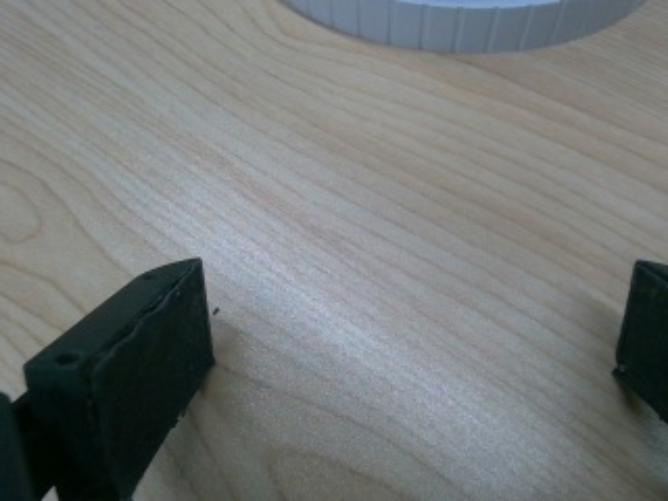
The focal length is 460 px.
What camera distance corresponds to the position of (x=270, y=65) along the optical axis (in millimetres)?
142

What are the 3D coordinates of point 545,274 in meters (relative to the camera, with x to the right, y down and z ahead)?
(0.050, 0.006, 0.102)

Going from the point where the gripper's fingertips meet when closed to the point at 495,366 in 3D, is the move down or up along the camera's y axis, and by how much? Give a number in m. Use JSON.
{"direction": "down", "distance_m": 0.018}

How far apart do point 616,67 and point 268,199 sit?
0.112 meters

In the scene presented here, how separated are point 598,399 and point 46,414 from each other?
0.309 feet

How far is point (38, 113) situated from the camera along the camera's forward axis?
0.457 ft

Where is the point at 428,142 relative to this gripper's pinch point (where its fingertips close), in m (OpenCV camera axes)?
(0.008, -0.036, 0.012)

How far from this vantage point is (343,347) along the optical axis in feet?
0.323

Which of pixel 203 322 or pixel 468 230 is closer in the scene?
pixel 203 322

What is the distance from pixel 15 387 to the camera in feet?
0.331

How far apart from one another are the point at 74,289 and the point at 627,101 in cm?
15.5

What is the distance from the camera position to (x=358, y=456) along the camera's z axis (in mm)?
88

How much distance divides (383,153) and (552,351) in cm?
6.5

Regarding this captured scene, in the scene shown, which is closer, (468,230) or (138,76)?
(468,230)

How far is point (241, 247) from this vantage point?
0.112 meters

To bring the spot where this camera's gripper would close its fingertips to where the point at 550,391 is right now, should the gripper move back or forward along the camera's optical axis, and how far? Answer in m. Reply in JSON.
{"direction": "back", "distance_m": 0.021}

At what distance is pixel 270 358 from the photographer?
0.099 metres

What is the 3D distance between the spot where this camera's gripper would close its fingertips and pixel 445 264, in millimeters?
10

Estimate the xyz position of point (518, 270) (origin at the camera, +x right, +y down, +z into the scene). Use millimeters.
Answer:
(43, 5, 103)

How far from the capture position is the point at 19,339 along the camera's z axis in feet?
0.348

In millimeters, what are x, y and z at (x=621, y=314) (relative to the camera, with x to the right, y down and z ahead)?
(64, 14, 96)

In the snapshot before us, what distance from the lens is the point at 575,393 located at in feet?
0.293

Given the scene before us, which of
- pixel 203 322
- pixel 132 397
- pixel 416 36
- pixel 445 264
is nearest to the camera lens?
pixel 132 397

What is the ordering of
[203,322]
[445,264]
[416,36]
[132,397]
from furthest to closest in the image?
1. [416,36]
2. [445,264]
3. [203,322]
4. [132,397]

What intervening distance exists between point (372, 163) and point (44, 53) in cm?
11.4

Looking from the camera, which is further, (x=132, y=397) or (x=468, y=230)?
(x=468, y=230)

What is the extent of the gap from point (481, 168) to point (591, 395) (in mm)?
61
